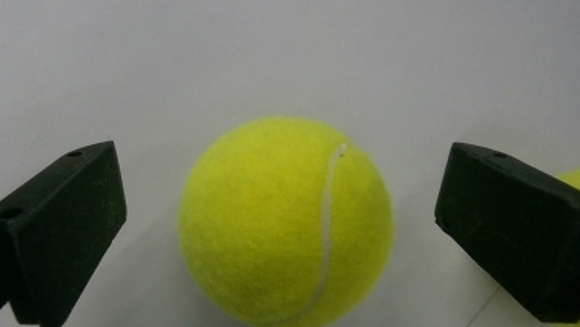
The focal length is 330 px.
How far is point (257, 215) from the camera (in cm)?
7.7
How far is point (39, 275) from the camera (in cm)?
6.1
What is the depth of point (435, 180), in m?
0.151
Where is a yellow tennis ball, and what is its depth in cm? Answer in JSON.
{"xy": [286, 223], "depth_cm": 7.6}
